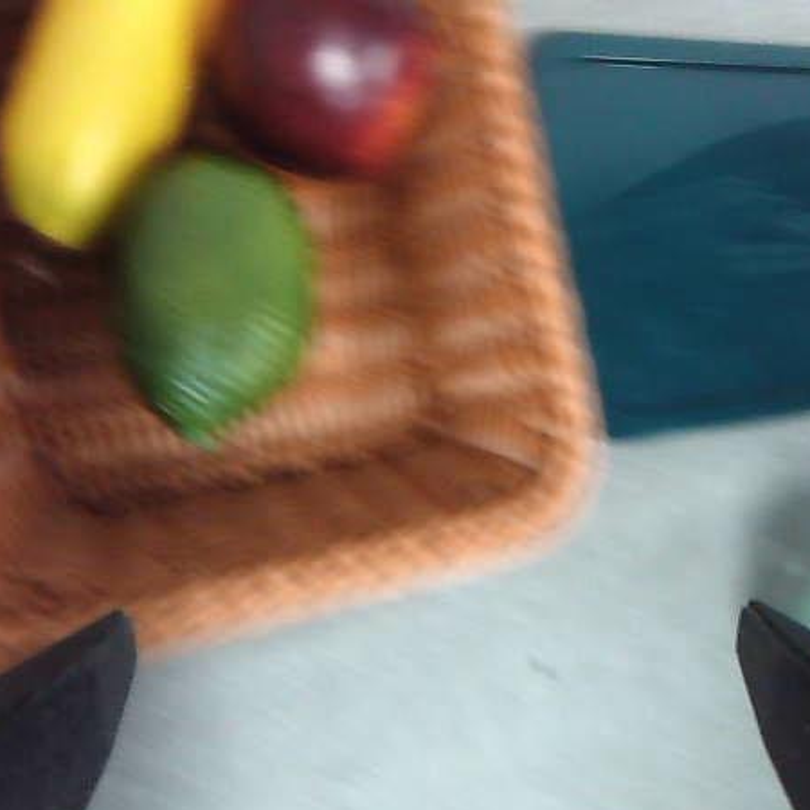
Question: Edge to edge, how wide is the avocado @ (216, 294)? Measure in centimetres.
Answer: 5.5cm.

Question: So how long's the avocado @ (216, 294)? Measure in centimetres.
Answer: 8.2cm.

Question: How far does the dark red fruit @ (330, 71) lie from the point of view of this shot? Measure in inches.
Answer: 9.3in.

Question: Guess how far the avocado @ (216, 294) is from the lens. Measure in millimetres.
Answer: 230mm.

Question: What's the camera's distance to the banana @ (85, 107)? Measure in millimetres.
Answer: 234mm.

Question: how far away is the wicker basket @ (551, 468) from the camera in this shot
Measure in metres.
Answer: 0.256m.

